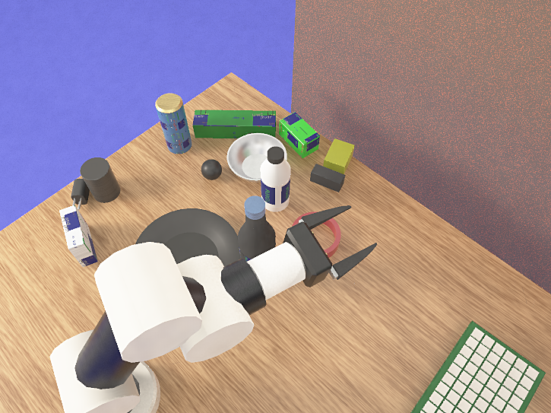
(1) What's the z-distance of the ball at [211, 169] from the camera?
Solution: 94.1 cm.
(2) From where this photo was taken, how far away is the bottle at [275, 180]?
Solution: 84.5 cm.
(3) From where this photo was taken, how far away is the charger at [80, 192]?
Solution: 91.5 cm.
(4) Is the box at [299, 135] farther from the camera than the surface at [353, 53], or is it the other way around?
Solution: The surface at [353, 53].
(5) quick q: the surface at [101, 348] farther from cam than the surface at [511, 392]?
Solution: No.
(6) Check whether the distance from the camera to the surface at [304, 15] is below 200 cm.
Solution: Yes.
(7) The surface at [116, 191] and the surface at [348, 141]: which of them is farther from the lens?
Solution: The surface at [348, 141].
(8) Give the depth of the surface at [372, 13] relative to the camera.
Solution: 104.3 cm.
